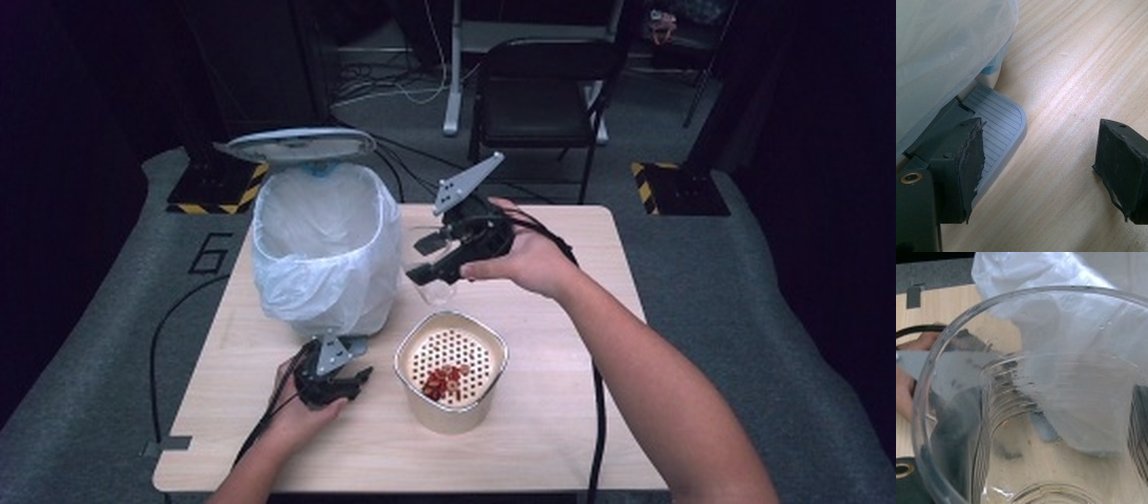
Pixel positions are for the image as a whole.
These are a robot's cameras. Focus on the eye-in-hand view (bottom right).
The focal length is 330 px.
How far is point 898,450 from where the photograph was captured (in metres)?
0.38

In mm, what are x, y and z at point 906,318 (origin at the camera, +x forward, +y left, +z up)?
(498, 170, 87)

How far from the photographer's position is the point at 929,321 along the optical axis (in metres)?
0.49

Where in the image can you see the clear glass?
[1087,435]

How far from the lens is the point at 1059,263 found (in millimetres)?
189

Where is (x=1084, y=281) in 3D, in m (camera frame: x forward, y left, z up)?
(0.178, -0.033, 0.051)

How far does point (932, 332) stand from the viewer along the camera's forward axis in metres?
0.31

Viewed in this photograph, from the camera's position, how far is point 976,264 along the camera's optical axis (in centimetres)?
27.5

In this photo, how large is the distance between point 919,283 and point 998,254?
1.31 metres

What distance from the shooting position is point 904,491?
6.6 cm

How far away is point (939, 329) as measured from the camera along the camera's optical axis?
300 mm

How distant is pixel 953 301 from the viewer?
1.676 ft
